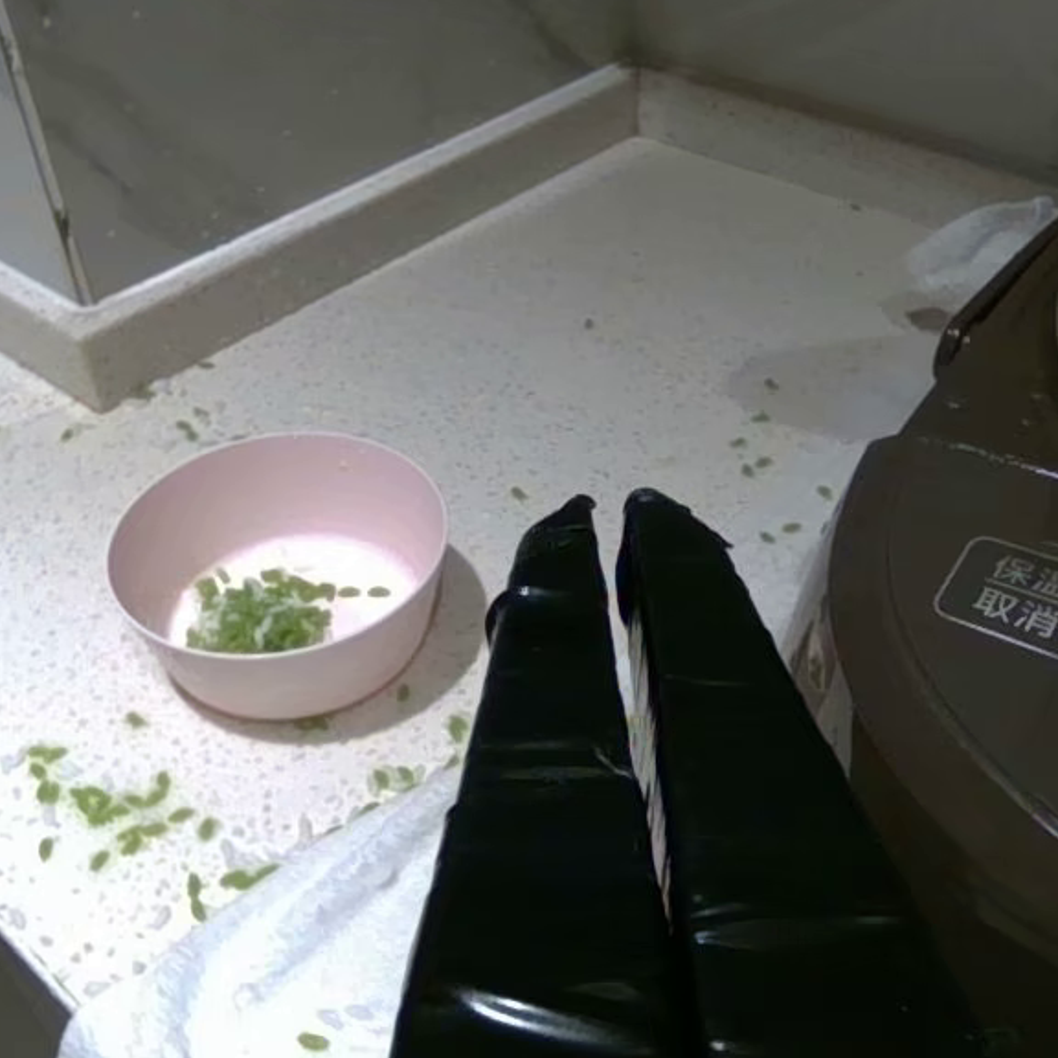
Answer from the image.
[request] Relative to the bowl at (313, 506), is the white cloth at (182, 1057) farther from or closer to the camera?
[reply] Closer.
[request] Is the bowl at (313, 506) more than 5.3 cm wide? Return a boolean.
[reply] True
[request] which way does the bowl at (313, 506) move in the image to get to the white cloth at (182, 1057), up or down?
[reply] Down.
